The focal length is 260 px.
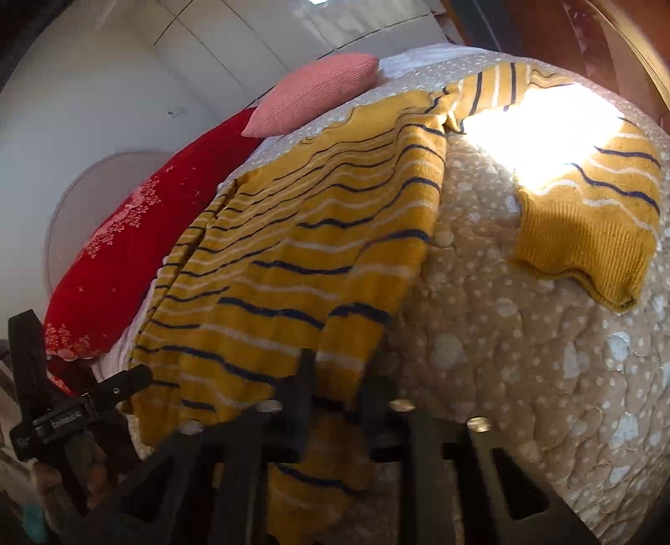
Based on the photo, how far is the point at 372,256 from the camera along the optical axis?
0.392ft

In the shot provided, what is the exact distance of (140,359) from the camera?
0.25 meters

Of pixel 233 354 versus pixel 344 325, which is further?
pixel 233 354

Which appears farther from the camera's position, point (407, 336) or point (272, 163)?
point (272, 163)

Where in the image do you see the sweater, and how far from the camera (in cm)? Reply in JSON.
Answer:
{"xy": [302, 260], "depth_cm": 17.7}

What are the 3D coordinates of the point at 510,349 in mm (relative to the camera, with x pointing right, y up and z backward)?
(69, -23, -79)

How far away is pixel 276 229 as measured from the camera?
0.24 m

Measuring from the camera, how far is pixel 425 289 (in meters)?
0.12

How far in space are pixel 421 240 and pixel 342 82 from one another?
59.6 cm

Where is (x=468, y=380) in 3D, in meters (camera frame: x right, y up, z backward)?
(0.052, -0.035, -0.084)

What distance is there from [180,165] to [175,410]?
72.0 centimetres

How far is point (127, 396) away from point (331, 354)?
18.2cm

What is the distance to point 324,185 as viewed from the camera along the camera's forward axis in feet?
0.73

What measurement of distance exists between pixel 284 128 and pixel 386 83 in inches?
11.84

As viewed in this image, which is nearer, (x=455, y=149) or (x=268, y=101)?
(x=455, y=149)

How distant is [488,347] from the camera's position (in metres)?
0.09

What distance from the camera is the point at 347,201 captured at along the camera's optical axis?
0.19 m

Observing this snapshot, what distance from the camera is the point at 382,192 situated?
0.555 feet
